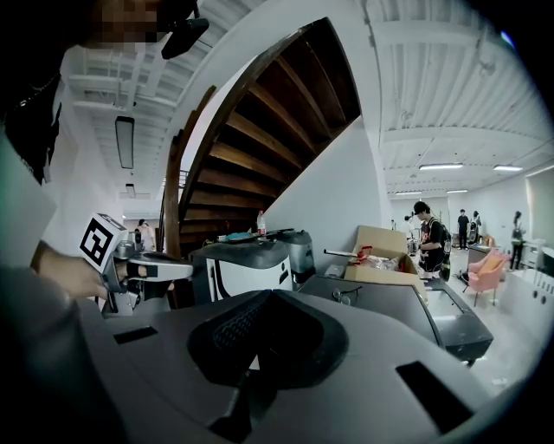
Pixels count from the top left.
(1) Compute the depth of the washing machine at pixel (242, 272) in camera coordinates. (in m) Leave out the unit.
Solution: 0.64
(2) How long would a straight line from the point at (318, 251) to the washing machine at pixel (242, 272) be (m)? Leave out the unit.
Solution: 1.30
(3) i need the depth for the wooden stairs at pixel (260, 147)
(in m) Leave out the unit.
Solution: 1.15
